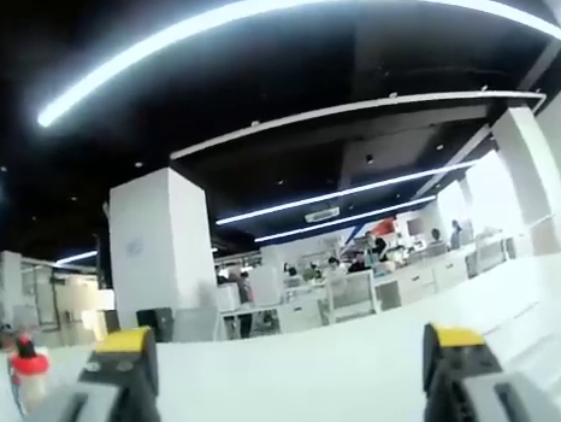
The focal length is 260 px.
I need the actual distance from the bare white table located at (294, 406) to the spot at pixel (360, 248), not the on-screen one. Around 5.42 m.
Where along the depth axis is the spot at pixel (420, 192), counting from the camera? Around 5.19 m.
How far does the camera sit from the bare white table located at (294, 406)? Around 0.35 m.
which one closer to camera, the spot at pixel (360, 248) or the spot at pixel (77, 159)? The spot at pixel (77, 159).
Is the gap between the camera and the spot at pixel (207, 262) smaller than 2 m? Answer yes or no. No.
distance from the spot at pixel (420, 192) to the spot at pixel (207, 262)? Around 4.73 m.
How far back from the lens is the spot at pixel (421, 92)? Around 2.81 m.
